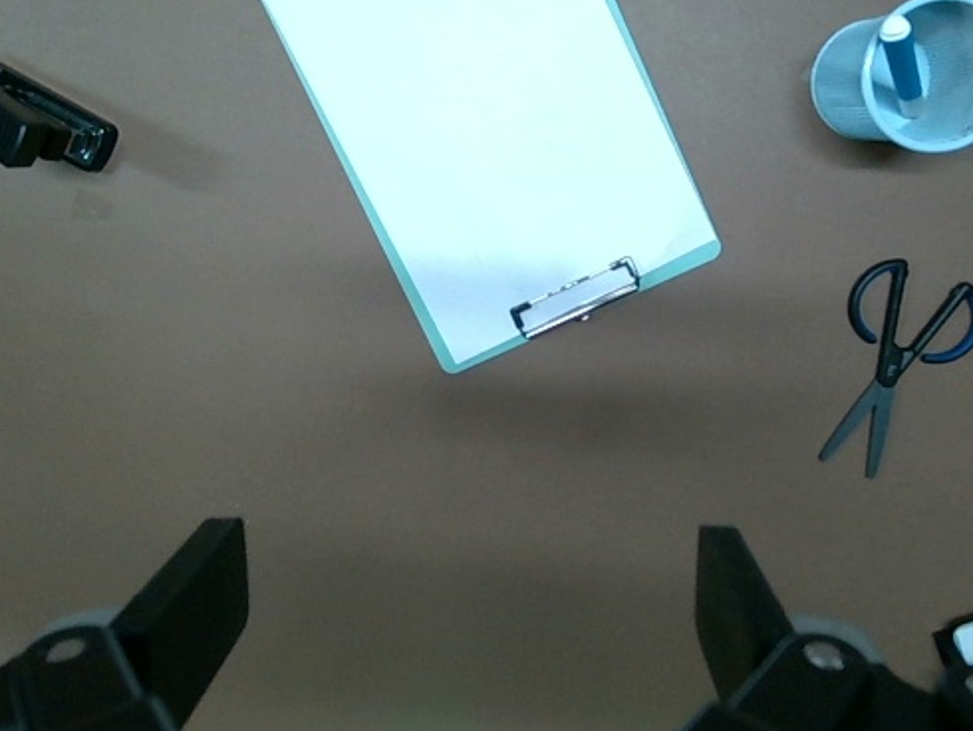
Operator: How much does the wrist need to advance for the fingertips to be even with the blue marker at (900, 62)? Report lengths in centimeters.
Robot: 29.8
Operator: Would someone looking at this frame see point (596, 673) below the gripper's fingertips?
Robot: yes
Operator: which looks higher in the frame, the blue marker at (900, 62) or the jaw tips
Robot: the blue marker at (900, 62)
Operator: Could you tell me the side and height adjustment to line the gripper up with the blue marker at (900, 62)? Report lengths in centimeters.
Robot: right: 23.0, then up: 14.3
